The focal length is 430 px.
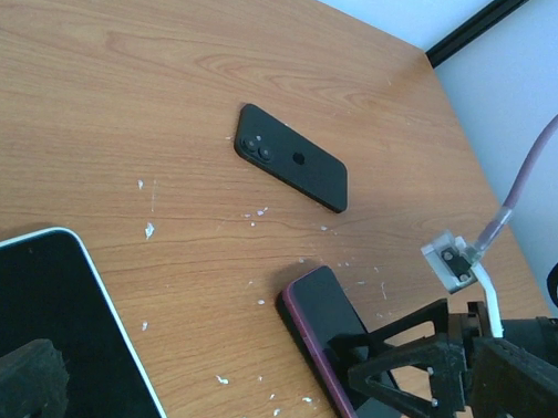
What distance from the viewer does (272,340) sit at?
1.148ft

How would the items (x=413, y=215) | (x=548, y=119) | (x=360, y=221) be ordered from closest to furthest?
1. (x=360, y=221)
2. (x=413, y=215)
3. (x=548, y=119)

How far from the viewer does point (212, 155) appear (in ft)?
1.29

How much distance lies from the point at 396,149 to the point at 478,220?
0.653 ft

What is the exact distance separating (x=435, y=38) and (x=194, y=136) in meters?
0.69

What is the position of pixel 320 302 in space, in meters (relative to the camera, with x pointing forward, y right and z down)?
(0.377, 0.036, 0.081)

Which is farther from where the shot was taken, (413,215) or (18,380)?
(413,215)

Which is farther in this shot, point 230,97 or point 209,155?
point 230,97

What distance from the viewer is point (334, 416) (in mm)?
357

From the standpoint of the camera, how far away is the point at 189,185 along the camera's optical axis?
1.188ft

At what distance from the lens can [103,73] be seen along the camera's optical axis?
0.35 meters

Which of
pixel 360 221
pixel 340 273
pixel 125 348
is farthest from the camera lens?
pixel 360 221

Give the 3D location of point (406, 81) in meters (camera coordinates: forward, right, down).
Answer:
(0.765, 0.224, -0.224)

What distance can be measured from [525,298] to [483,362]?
701mm

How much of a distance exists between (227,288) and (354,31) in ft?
1.78

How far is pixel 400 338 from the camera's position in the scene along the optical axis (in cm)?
45.2

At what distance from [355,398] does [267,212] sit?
0.18m

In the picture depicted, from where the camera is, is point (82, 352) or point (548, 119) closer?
point (82, 352)

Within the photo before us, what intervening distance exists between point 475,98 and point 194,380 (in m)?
0.81

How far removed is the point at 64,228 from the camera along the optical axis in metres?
0.27

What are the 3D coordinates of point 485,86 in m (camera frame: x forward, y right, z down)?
(0.858, 0.404, -0.240)

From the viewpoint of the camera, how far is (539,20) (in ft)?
2.60

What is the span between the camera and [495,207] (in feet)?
2.54
